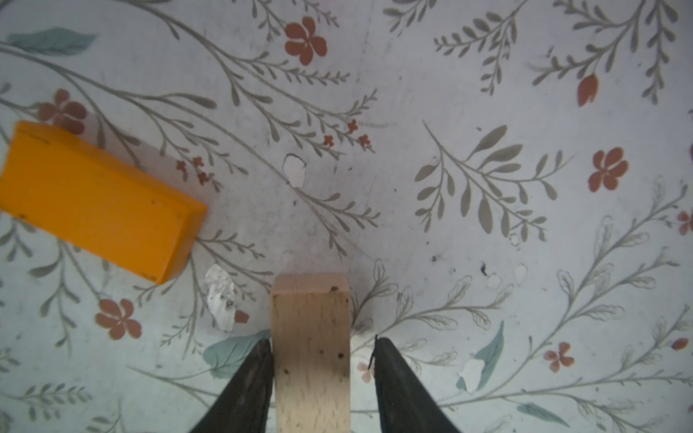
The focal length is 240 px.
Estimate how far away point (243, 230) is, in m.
0.097
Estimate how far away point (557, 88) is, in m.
0.092
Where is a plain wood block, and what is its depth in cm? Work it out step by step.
Location: (311, 320)
Opposite edges: (273, 353), (349, 353)
Apparent span = 349 - 273 = 76 px
Physical span ≈ 2.8 cm
Depth = focal length * physical span / apparent span = 240 * 2.8 / 76 = 8.8 cm
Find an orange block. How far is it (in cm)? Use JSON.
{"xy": [68, 188], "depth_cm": 8.0}
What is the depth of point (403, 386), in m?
0.069
